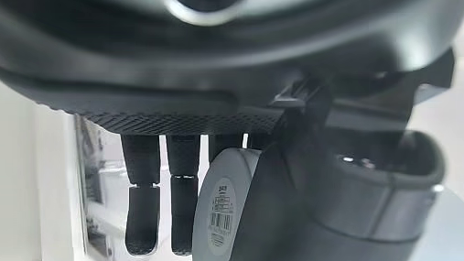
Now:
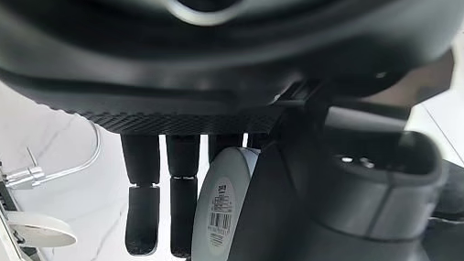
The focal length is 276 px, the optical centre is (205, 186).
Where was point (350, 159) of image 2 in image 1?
on the gripper
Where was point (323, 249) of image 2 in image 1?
on the gripper
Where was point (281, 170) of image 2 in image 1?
on the gripper
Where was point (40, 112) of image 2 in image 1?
hidden
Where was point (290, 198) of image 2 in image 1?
on the gripper
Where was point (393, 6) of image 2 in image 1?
on the gripper
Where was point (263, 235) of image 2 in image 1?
on the gripper
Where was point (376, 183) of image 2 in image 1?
on the gripper
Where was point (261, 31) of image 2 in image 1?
on the gripper
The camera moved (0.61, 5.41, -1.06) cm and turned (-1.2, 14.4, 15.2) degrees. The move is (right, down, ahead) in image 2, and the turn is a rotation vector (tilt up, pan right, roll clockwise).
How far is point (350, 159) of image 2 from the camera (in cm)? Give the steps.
In image 1: it moves with the camera, so can't triangulate
Depth ≈ 5.6 cm
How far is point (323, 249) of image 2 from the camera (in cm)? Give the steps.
In image 1: it moves with the camera, so can't triangulate
Depth ≈ 6.1 cm
